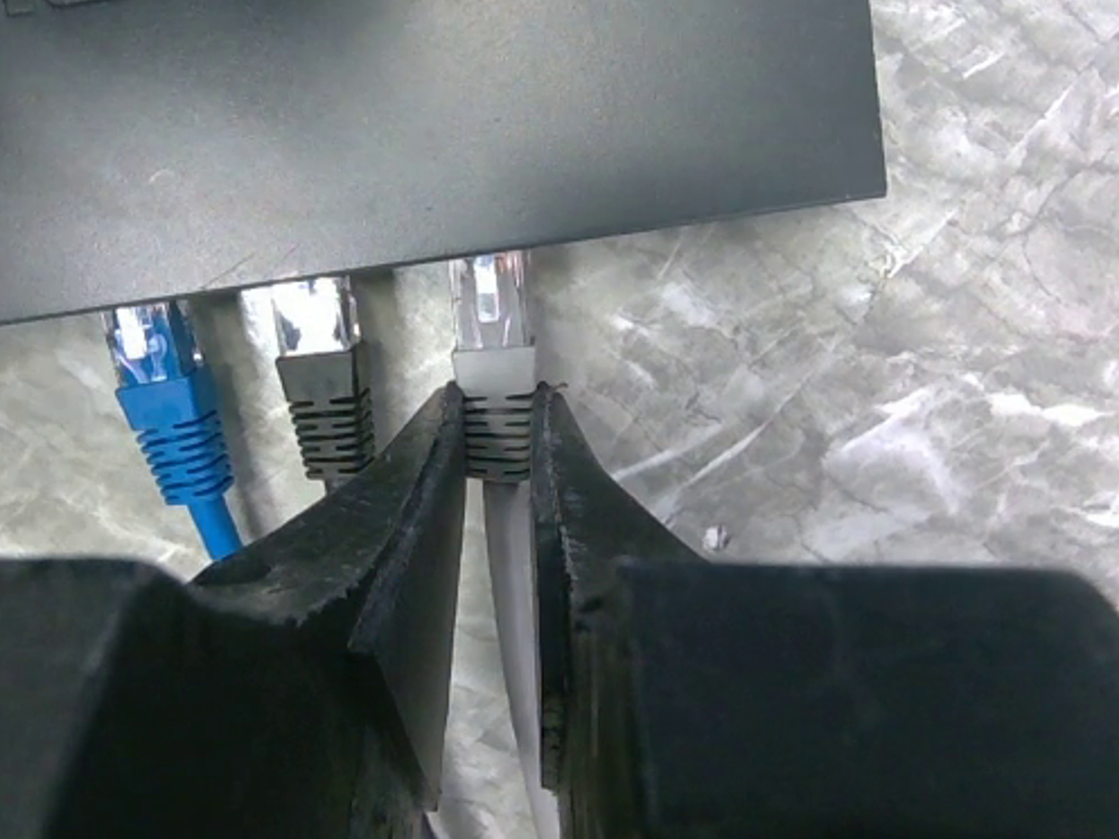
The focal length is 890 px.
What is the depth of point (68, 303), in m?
0.130
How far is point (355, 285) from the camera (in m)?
0.156
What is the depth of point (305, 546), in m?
0.082
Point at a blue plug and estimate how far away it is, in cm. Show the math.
Pixel: (163, 380)
Edges: (140, 445), (217, 412)
Apparent span = √((217 − 140)² + (445 − 412)²) = 84 px
True span ≈ 1.3 cm
Distance from the camera = focal length × true span ÷ apparent span = 890 × 1.3 ÷ 84 = 13.8 cm
